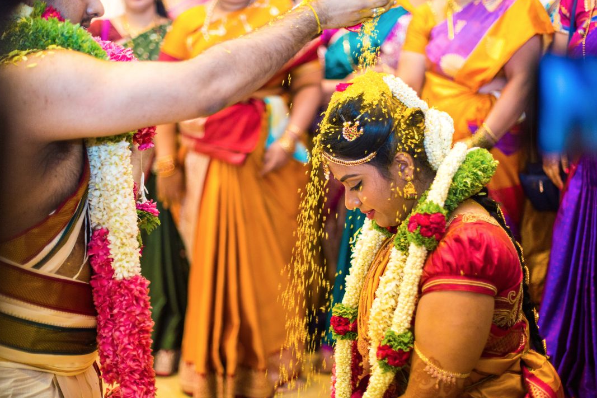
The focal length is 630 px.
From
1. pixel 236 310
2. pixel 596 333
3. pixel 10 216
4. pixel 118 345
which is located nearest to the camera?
pixel 10 216

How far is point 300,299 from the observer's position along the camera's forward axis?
4314 millimetres

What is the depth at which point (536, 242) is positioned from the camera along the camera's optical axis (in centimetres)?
398

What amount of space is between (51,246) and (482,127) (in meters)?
2.67

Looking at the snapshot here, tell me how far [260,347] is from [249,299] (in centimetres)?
32

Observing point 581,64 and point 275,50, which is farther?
point 581,64

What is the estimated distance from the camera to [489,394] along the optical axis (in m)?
2.02

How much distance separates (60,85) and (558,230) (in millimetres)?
2960

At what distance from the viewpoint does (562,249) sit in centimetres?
357

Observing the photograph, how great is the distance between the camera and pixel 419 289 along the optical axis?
2068 millimetres

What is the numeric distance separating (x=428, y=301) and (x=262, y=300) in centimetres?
227

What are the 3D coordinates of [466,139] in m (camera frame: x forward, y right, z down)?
(3.73, 1.00, -0.35)

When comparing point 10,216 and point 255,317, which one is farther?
point 255,317

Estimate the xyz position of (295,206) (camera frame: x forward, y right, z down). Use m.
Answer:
(4.16, -0.02, 0.05)

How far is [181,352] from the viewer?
440 centimetres

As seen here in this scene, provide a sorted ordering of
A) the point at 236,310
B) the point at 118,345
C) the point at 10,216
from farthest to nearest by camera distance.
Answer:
the point at 236,310 > the point at 118,345 > the point at 10,216

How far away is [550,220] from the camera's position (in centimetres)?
392

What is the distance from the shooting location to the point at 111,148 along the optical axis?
77.4 inches

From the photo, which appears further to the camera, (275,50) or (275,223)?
(275,223)

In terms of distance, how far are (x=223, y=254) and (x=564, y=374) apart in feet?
6.93

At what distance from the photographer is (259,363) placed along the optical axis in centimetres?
401

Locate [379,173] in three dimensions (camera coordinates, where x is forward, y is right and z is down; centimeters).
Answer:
(214, 28, -9)

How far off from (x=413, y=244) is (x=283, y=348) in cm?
228
